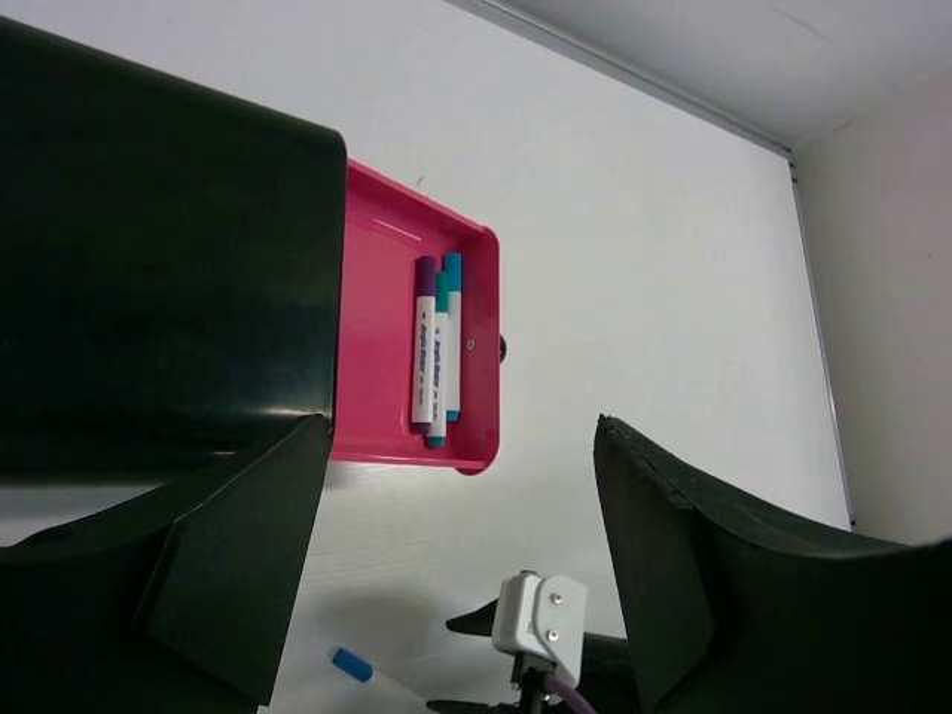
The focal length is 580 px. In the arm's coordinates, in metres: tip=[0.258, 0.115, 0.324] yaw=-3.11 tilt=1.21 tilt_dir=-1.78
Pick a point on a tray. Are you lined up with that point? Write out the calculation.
Tray: pixel (372, 357)
Where the gripper would land if lowered straight down: (235, 488)
Gap right in the image ≈ 0.055 m
Gap up in the image ≈ 0.076 m
Image right, in the arm's axes = (cos(yaw), sin(yaw)) = (cos(-3.11), sin(-3.11)) = (-1.000, -0.032)
Image up, in the arm's axes = (-sin(yaw), cos(yaw)) = (0.032, -1.000)
Move = gap right × image right + gap up × image up = 0.055 × (-1.000, -0.032) + 0.076 × (0.032, -1.000) = (-0.053, -0.078) m
New position = tip + move = (0.258, 0.115) + (-0.053, -0.078) = (0.205, 0.037) m
Length of the move = √((-0.053)² + (-0.078)²) = 0.094 m
Lined up (within 0.02 m)? 0.094 ≥ 0.02, so no
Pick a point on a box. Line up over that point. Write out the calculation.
Box: pixel (149, 255)
Where the gripper would land if lowered straight down: (235, 488)
Gap right in the image ≈ -0.073 m
Gap up in the image ≈ 0.086 m
Image right, in the arm's axes = (cos(yaw), sin(yaw)) = (cos(-3.11), sin(-3.11)) = (-1.000, -0.032)
Image up, in the arm's axes = (-sin(yaw), cos(yaw)) = (0.032, -1.000)
Move = gap right × image right + gap up × image up = -0.073 × (-1.000, -0.032) + 0.086 × (0.032, -1.000) = (0.076, -0.084) m
New position = tip + move = (0.258, 0.115) + (0.076, -0.084) = (0.334, 0.031) m
Length of the move = √(0.076² + (-0.084)²) = 0.113 m
Already lined up (within 0.02 m)? 0.113 ≥ 0.02, so no
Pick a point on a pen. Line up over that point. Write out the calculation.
Pen: pixel (351, 665)
Where the gripper would land if lowered straight down: (235, 488)
Gap right in the image ≈ 0.094 m
Gap up in the image ≈ -0.127 m
Image right, in the arm's axes = (cos(yaw), sin(yaw)) = (cos(-3.11), sin(-3.11)) = (-1.000, -0.032)
Image up, in the arm's axes = (-sin(yaw), cos(yaw)) = (0.032, -1.000)
Move = gap right × image right + gap up × image up = 0.094 × (-1.000, -0.032) + (-0.127) × (0.032, -1.000) = (-0.098, 0.124) m
New position = tip + move = (0.258, 0.115) + (-0.098, 0.124) = (0.160, 0.239) m
Length of the move = √((-0.098)² + 0.124²) = 0.158 m
Already lined up (within 0.02 m)? 0.158 ≥ 0.02, so no
